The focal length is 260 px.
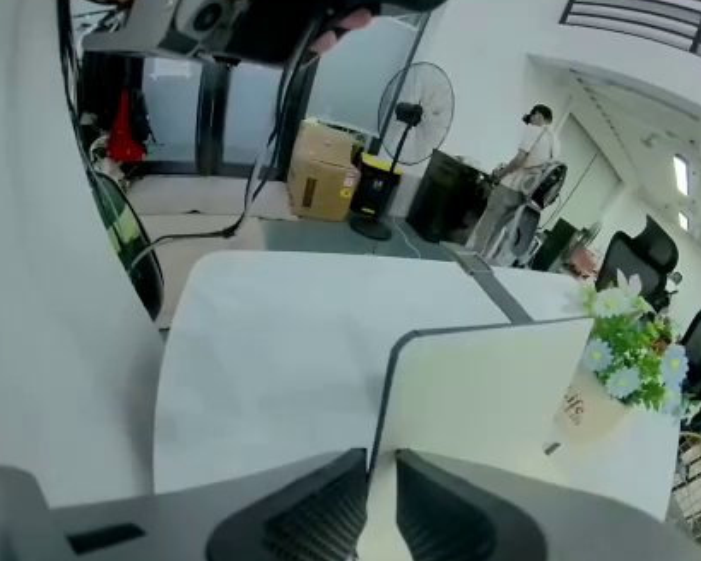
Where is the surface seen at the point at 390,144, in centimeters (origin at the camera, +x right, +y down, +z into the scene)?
(42.2, -154.3, 277.0)

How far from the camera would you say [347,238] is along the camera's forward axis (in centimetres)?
220.4

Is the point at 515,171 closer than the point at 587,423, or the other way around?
the point at 587,423

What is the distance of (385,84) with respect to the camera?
2499 mm

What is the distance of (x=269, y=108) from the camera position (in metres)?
2.365

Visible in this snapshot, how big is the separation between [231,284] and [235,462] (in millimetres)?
197

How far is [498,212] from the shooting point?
2.006 metres

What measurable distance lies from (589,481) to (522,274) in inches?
21.38

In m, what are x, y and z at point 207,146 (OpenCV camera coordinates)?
(-1.423, -1.358, 2.346)

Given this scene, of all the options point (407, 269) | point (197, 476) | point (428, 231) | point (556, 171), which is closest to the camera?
point (197, 476)

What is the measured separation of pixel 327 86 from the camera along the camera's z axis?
236.8 centimetres

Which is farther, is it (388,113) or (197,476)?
(388,113)

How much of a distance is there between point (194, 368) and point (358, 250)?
1932 mm

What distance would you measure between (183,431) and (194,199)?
236.8 centimetres

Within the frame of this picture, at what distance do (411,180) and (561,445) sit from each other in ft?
9.653

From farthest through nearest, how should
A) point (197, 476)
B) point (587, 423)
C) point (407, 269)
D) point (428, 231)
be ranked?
1. point (428, 231)
2. point (407, 269)
3. point (587, 423)
4. point (197, 476)

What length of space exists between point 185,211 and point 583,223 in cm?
673.9

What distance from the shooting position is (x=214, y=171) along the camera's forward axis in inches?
98.70

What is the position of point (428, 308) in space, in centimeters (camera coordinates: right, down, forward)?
(11.1, 3.9, 35.5)

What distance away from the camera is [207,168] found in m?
2.457

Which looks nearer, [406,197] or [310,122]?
[310,122]

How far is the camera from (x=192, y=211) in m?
1.886

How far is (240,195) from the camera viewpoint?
2.282 metres
